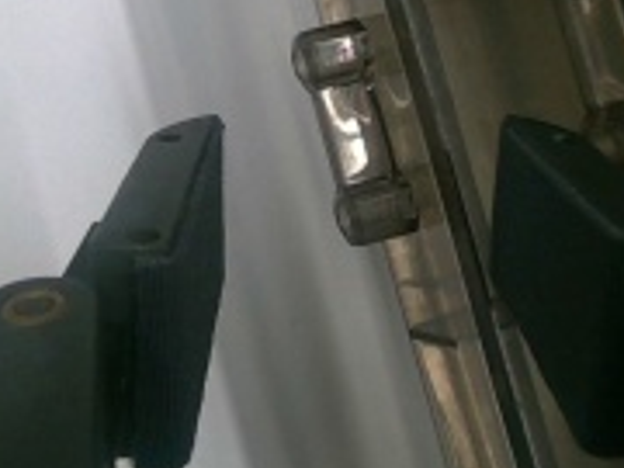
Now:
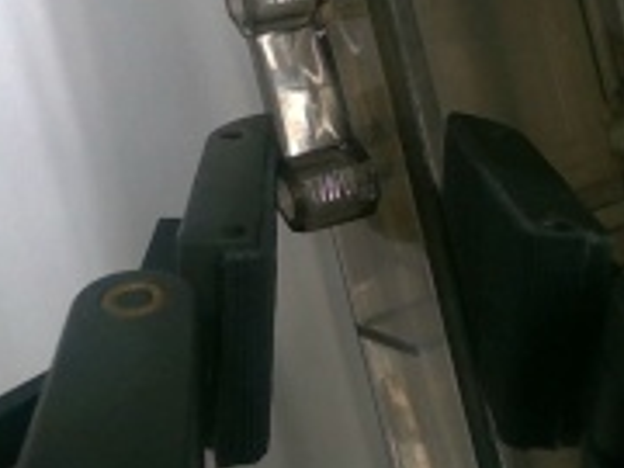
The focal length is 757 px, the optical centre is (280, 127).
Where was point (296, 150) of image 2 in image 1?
[352, 180]
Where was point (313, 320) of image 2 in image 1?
[364, 331]
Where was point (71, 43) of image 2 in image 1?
[157, 91]
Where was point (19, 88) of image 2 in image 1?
[115, 129]
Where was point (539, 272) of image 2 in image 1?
moved
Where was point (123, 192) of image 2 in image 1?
hidden
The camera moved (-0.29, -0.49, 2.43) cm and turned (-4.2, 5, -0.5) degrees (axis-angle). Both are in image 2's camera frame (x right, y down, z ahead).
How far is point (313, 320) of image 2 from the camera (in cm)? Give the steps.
Match in image 1: (364, 331)
Lens distortion: small
Corrected for the turn = (364, 331) rotated by (4.2, -5, 0.5) degrees = (295, 272)
Disparity in y = 272 − 320 = -48 px
Pixels from centre = 272 − 127 = 145 px
Depth = (focal length × move down − pixels from centre × move ahead) ÷ disparity = (757 × (-0.49) − 145 × 2.43) ÷ (-48) = (-370.93 − 352.35) ÷ (-48) = -723.28 ÷ (-48) = 15.1 cm
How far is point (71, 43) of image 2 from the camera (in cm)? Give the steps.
Match in image 1: (157, 91)
Lens distortion: small
Corrected for the turn = (157, 91) rotated by (4.2, -5, 0.5) degrees = (88, 32)
Disparity in x = 88 − 71 = 17 px
Pixels from centre = 88 − 280 = -192 px
Depth = (focal length × move right − pixels from centre × move ahead) ÷ disparity = (757 × (-0.29) − (-192) × 2.43) ÷ 17 = (-219.53 − (-466.56)) ÷ 17 = 247.03 ÷ 17 = 14.5 cm
